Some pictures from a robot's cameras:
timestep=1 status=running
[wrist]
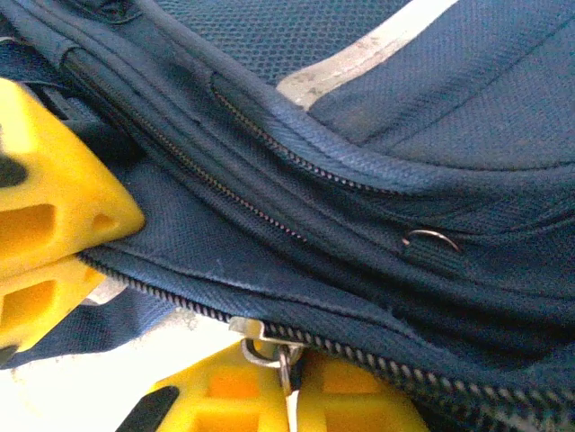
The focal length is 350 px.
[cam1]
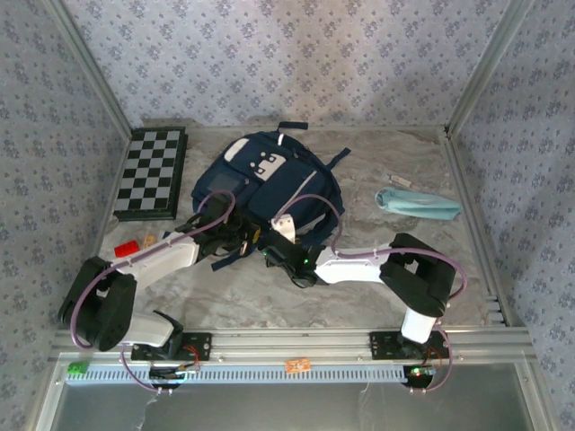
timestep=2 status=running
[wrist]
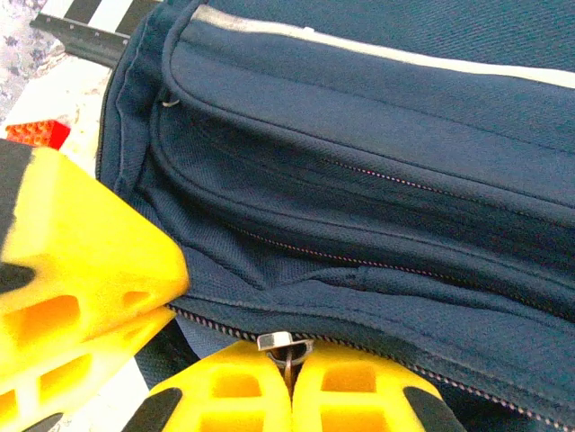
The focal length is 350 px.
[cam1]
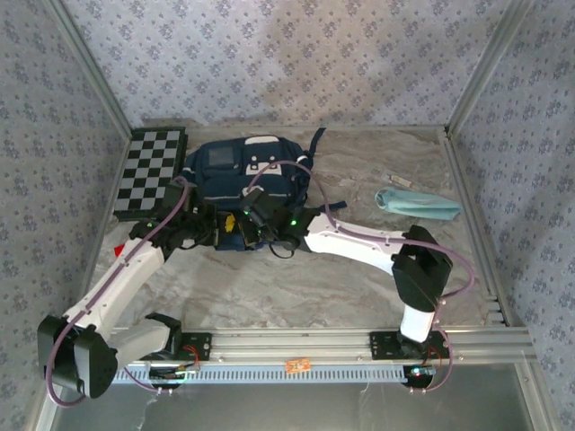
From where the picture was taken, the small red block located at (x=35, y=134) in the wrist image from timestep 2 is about 348 mm away.
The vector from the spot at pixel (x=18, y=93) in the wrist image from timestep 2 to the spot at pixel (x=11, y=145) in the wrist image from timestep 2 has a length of 448 mm.
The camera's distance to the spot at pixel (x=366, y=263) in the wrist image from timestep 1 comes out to 87 mm.
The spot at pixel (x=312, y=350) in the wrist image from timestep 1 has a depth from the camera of 78 mm.
